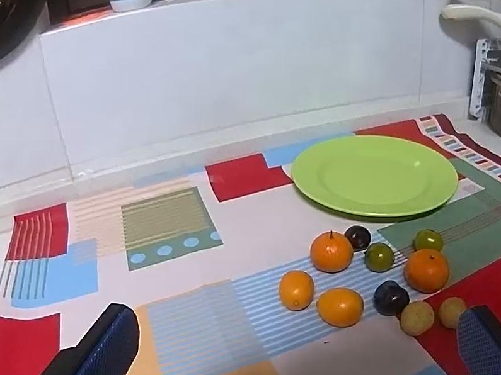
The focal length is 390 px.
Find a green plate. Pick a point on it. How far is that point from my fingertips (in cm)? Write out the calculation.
Where the fingertips would meet: pixel (297, 298), depth ≈ 13.1 cm
Green plate: pixel (391, 177), depth ≈ 51.2 cm
Forward = object depth - fingertip depth = 51.2 - 13.1 = 38.1 cm
Right of the fingertips ≈ 12.6 cm
Down from the fingertips ≈ -6.1 cm
Total distance = √(forward² + right² + down²) = √(38.1² + 12.6² + (-6.1)²) = 40.6 cm
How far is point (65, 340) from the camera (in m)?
0.289
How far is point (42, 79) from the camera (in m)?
0.396
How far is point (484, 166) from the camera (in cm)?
54.3
